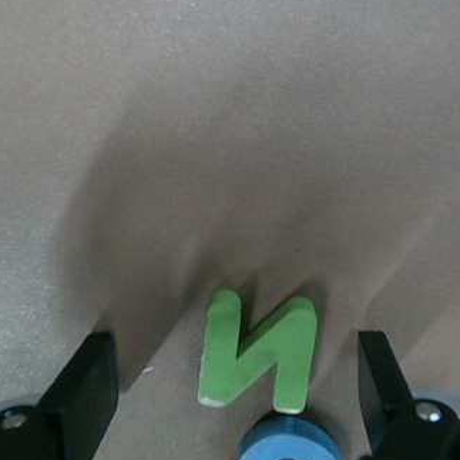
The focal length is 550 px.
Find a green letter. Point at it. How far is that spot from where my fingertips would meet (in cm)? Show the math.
Where the fingertips would meet: pixel (235, 352), depth ≈ 16.4 cm
Green letter: pixel (284, 341), depth ≈ 14.7 cm
Ahead = object depth - fingertip depth = 14.7 - 16.4 = -1.7 cm
Right of the fingertips ≈ 1.4 cm
Down from the fingertips ≈ -0.9 cm
Total distance = sqrt(ahead^2 + right^2 + down^2) = sqrt((-1.7)^2 + 1.4^2 + (-0.9)^2) = 2.4 cm
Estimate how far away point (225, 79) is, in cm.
14.1
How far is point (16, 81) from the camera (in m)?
0.138
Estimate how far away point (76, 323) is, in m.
0.150
